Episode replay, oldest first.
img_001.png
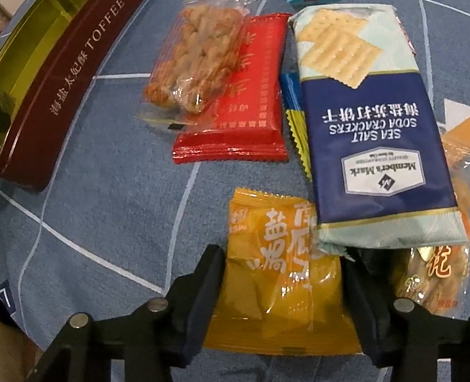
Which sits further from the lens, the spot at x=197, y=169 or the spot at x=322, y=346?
spot at x=197, y=169
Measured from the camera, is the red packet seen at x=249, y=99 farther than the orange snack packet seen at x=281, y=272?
yep
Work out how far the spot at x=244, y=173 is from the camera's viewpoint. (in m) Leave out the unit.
0.145
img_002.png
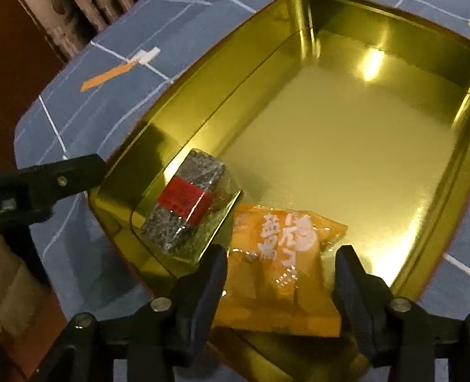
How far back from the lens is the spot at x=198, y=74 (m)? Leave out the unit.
0.176
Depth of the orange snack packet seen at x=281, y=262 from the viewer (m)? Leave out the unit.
0.131
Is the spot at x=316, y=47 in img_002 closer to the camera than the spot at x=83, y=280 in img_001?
nope
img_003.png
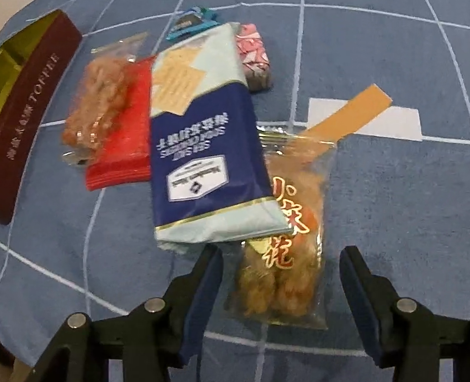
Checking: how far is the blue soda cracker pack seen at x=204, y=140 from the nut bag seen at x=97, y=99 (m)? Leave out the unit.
0.105
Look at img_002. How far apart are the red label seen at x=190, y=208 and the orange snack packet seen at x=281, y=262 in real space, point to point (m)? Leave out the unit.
0.054
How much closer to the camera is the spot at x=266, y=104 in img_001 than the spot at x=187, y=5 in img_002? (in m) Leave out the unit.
0.186
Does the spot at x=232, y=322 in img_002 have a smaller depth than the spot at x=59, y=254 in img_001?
yep
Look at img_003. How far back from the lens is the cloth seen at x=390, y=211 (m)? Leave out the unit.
0.134
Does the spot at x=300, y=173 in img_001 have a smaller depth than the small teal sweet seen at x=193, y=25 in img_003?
yep
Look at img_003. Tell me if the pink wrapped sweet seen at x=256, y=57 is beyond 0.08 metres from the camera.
yep
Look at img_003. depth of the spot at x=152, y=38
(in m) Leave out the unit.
0.225
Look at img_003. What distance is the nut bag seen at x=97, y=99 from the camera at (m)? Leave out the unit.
0.172
